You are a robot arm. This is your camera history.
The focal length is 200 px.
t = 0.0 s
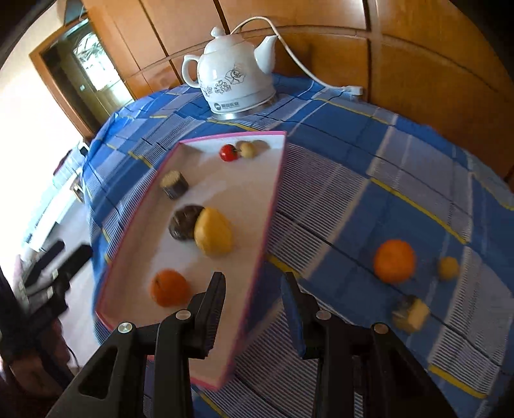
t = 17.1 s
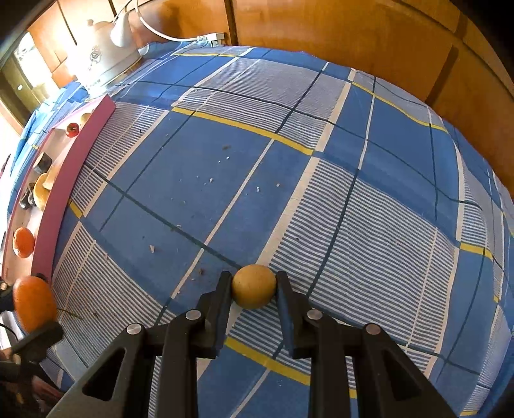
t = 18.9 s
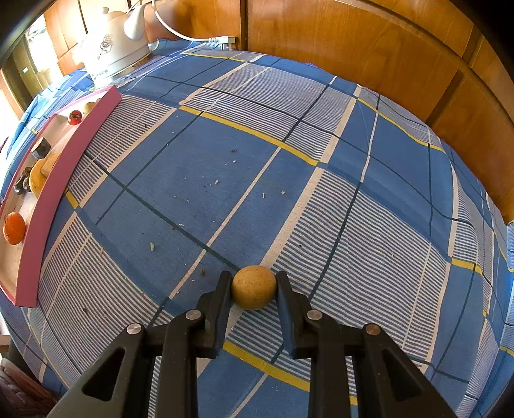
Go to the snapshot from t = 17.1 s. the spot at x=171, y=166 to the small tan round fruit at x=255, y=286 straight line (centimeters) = 12.3
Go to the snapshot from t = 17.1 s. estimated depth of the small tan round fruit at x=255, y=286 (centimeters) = 10.3
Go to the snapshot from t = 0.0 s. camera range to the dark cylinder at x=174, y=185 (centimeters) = 24.7
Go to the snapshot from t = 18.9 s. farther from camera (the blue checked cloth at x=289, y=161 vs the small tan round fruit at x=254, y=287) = blue checked cloth
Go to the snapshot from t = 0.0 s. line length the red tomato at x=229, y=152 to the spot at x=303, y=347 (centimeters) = 25.1
